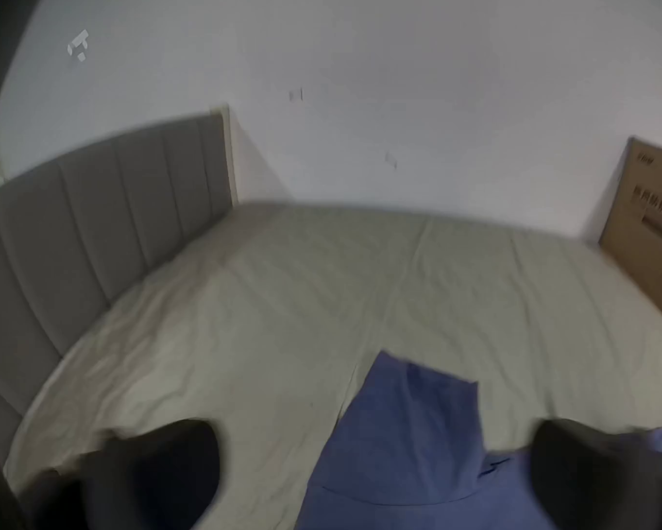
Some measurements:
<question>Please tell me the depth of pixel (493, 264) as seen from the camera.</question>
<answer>59.7 centimetres</answer>
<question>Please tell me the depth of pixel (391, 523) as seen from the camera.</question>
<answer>16.8 centimetres</answer>
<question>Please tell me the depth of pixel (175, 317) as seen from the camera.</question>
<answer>46.2 centimetres</answer>
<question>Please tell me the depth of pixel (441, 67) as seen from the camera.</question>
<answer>66.7 centimetres</answer>
